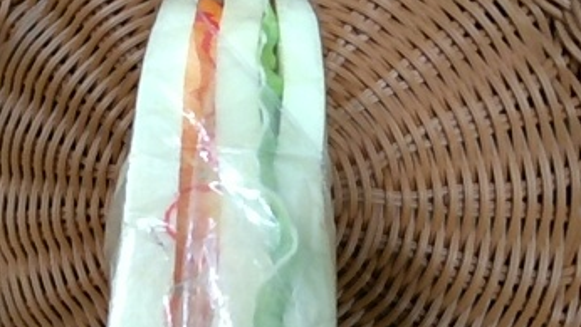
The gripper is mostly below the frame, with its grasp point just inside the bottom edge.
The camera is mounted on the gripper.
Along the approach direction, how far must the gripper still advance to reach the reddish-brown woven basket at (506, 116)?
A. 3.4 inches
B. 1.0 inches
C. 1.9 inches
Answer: C
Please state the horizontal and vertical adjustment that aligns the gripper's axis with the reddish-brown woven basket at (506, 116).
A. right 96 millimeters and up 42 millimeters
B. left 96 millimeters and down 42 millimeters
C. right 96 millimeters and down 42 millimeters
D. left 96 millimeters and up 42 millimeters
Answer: A
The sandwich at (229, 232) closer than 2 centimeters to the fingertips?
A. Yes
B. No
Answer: B
